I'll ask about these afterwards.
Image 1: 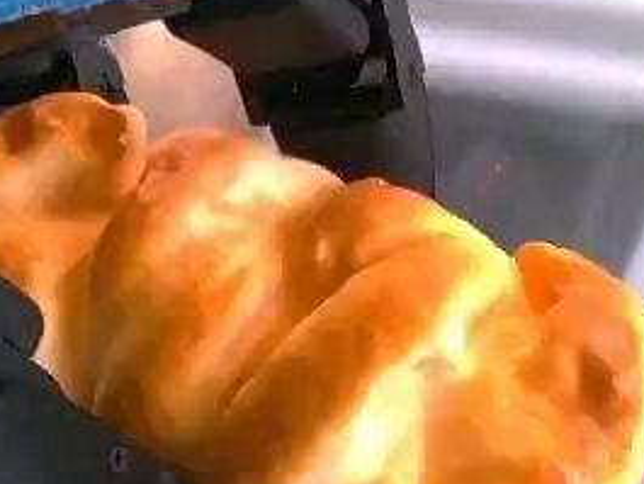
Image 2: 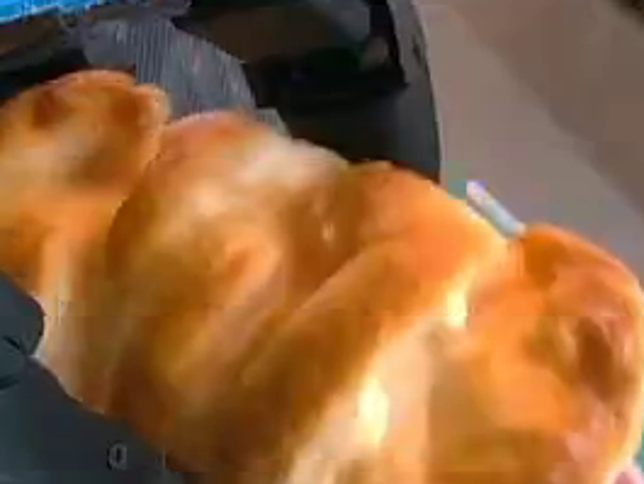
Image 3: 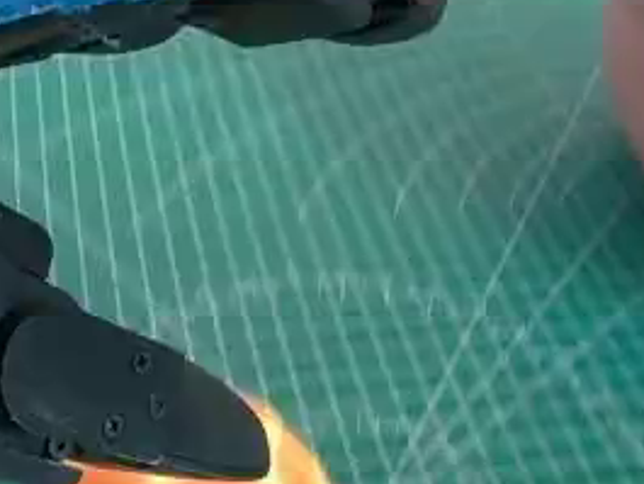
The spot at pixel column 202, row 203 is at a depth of 0.33 metres.
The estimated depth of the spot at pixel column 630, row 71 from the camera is 0.30 metres.
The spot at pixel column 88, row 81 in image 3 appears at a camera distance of 0.36 metres.
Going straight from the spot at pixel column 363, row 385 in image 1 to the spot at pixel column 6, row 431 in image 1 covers 0.04 metres.
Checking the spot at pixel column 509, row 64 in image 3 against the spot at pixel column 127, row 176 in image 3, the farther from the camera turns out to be the spot at pixel column 509, row 64 in image 3.
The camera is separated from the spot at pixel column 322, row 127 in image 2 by 0.15 metres.
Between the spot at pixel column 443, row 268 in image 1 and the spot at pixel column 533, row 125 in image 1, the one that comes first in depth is the spot at pixel column 443, row 268 in image 1.
